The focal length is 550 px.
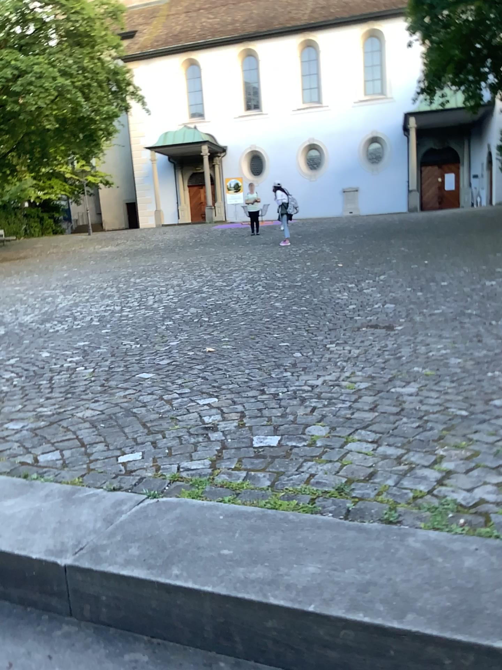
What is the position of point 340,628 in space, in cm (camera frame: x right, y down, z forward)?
(17, 56, 103)

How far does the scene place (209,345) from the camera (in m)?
3.94

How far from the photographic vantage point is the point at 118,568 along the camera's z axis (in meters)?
1.25

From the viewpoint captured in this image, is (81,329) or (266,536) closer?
(266,536)

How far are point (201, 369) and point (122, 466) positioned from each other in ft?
4.66

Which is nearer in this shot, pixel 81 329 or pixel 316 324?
pixel 316 324

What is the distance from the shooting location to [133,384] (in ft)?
9.88

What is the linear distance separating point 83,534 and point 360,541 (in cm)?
69

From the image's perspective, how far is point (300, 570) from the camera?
1.16 meters

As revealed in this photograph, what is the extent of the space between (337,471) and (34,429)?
1404mm

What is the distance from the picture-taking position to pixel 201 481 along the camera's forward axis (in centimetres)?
168

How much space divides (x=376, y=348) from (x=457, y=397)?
1189 mm

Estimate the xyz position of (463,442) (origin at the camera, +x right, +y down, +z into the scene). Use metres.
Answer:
(0.69, 0.37, 1.80)

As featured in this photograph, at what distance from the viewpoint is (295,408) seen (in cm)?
238

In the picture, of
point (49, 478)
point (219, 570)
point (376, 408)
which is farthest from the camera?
point (376, 408)

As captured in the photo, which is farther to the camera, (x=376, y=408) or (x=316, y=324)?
(x=316, y=324)

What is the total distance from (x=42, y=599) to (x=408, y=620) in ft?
2.82

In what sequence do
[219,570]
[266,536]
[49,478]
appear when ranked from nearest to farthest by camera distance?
[219,570]
[266,536]
[49,478]

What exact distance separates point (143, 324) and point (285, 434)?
308cm

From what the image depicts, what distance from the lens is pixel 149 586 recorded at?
1188 mm

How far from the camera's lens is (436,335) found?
3668 millimetres

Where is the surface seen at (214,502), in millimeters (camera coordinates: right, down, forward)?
(-98, 483, 1533)

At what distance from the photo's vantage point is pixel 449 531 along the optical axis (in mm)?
1266
